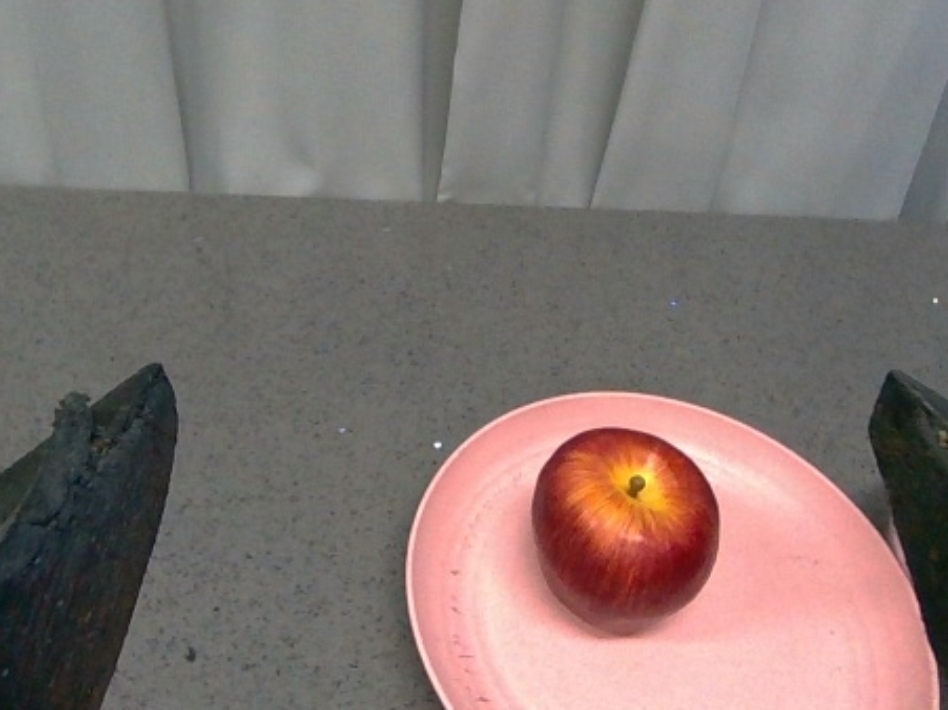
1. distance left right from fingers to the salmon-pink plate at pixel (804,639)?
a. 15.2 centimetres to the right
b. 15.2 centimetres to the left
a
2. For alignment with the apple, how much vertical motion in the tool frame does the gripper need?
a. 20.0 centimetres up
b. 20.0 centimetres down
b
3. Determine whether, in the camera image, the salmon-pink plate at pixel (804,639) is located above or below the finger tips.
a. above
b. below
b
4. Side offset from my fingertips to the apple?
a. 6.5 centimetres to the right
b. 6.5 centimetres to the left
a
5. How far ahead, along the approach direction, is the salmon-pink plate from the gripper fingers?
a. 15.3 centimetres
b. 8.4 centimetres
a
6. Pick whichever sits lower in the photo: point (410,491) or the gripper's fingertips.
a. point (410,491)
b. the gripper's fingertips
a
